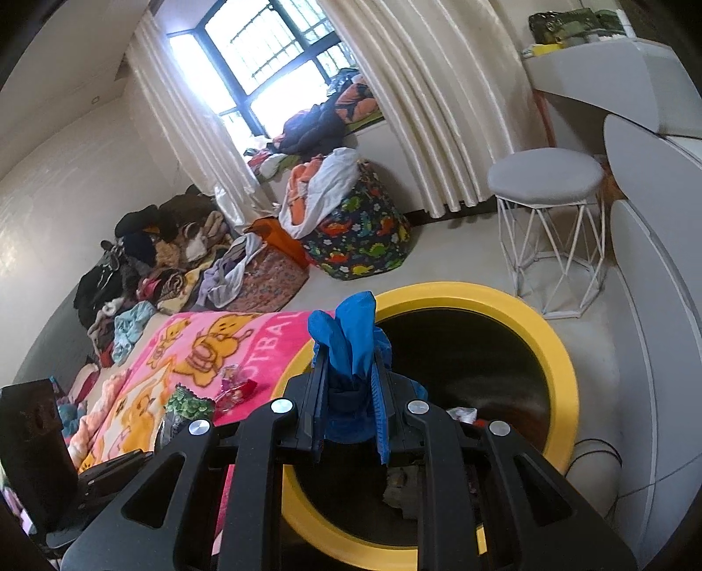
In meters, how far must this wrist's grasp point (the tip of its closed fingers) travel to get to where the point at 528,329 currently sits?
0.160

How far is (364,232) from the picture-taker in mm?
1178

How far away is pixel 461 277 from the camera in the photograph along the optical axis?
3.408 feet

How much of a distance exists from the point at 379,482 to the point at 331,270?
116.2cm

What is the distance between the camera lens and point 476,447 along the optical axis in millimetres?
62

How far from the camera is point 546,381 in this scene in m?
0.159

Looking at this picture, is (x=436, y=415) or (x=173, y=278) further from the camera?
(x=173, y=278)

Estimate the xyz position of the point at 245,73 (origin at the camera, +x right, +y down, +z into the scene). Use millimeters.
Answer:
(-996, -2055, 1825)

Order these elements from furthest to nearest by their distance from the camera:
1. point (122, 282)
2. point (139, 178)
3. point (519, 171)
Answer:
point (139, 178), point (122, 282), point (519, 171)

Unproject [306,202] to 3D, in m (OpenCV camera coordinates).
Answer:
(-0.188, -0.375, 1.137)

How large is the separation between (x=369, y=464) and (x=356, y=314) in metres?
0.305

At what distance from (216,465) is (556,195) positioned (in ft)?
2.183

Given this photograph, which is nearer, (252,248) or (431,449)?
(431,449)

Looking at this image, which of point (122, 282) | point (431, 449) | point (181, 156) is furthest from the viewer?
point (181, 156)

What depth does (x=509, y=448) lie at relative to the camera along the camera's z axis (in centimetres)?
5.5

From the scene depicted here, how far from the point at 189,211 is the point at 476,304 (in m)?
1.981

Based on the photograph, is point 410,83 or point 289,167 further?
point 289,167

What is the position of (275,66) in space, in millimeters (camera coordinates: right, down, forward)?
(-650, -1949, 1701)

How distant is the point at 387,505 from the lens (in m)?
0.278

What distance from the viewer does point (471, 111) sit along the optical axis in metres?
0.877

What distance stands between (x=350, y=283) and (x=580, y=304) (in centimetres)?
108.0

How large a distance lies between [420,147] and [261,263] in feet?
3.423

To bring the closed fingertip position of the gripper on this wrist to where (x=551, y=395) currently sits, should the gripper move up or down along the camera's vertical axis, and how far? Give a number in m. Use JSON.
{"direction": "down", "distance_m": 0.043}

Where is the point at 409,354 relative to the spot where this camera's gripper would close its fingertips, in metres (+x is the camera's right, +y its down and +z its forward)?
(0.070, 0.042, 0.178)

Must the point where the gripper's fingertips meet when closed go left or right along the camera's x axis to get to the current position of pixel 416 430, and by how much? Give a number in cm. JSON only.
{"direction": "right", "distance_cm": 1.9}

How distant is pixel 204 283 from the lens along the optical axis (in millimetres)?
1454

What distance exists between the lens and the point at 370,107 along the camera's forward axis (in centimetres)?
111.9
